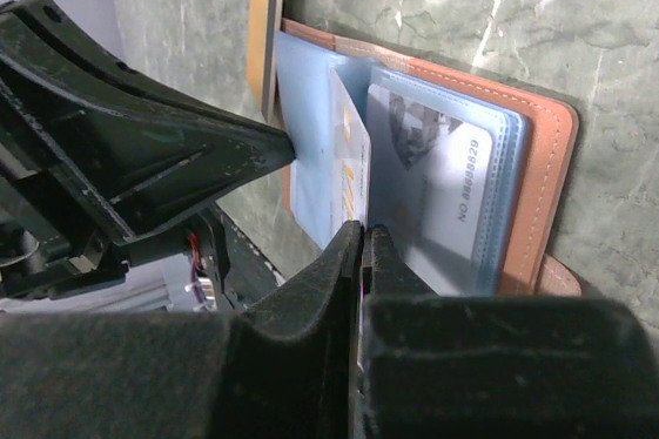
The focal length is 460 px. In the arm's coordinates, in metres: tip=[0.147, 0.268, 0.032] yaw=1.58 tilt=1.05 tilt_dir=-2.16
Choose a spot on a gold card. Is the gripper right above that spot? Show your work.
Gold card: at (267, 14)
Spot straight below the gripper: (401, 218)
Gap right in the picture ~ -0.112 m
Gap up in the picture ~ 0.061 m
Picture right, in the arm's axes = (cos(yaw), sin(yaw)) = (cos(1.58), sin(1.58)) = (-0.009, 1.000)
Picture up, in the arm's axes = (-sin(yaw), cos(yaw)) = (-1.000, -0.009)
Move = gap right * picture right + gap up * picture up = -0.112 * (-0.009, 1.000) + 0.061 * (-1.000, -0.009) = (-0.060, -0.113) m
Goal = tip + move = (0.147, 0.268) + (-0.060, -0.113) = (0.087, 0.155) m
Length of the move = sqrt((-0.060)**2 + (-0.113)**2) = 0.128 m
Lined up (within 0.02 m)? 0.128 >= 0.02, so no
